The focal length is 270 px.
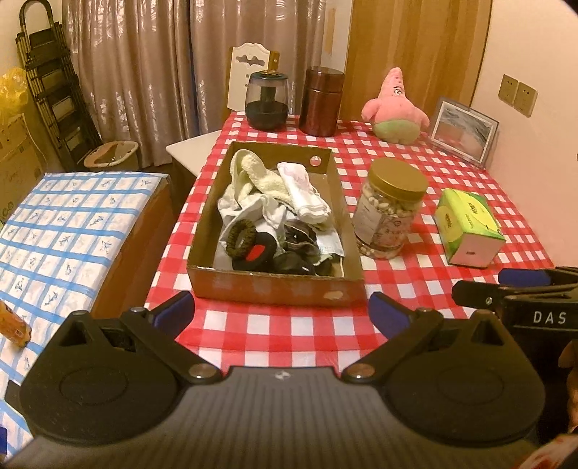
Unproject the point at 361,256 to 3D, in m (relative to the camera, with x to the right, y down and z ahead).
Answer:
(0.127, 0.045, 0.418)

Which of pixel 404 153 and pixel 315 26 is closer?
pixel 404 153

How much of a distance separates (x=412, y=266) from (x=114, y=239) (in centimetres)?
83.6

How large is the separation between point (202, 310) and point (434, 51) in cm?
96.6

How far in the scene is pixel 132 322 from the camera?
7.8cm

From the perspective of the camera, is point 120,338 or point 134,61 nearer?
point 120,338

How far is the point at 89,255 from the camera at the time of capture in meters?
0.701

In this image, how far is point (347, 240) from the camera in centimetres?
38.3

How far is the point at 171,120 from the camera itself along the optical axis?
168.6cm

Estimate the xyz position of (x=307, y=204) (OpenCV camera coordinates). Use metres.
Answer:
(0.036, -0.034, 0.383)

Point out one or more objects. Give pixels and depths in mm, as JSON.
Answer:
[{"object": "pink plush star", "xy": [396, 106], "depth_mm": 669}, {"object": "shallow cardboard box", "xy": [275, 287], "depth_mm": 314}, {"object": "brown scrunchie", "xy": [241, 236], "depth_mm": 382}, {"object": "green tissue box", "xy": [468, 227], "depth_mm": 355}]

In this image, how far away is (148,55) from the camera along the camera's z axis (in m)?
1.333

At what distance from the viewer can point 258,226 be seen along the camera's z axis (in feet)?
1.263

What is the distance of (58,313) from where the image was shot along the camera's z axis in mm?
536

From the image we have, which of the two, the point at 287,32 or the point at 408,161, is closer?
the point at 408,161

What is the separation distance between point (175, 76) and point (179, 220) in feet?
4.791

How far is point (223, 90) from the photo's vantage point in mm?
1572

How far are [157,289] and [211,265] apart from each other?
0.284ft
